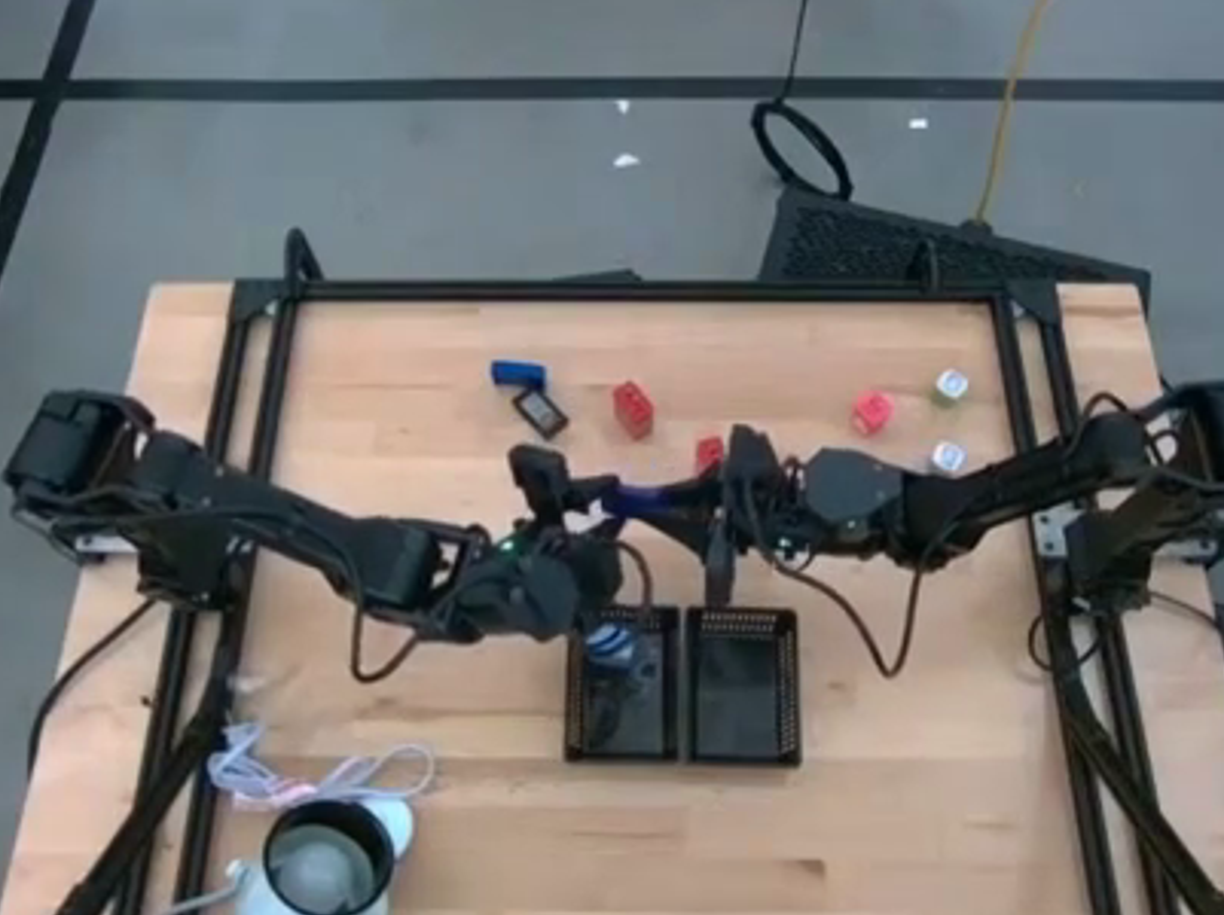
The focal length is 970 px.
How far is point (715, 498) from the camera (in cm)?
86.8
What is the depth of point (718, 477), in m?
0.86
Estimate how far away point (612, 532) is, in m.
0.89
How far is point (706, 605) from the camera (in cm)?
80.1
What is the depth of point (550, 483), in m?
0.80
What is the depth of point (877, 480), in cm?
75.7
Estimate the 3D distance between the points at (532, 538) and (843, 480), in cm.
26.0
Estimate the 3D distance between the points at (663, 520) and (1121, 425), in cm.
36.6
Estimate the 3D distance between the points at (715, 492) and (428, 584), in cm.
26.6
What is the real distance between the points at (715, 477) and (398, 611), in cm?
29.5
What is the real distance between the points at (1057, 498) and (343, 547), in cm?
53.9
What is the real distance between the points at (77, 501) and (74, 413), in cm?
6.7
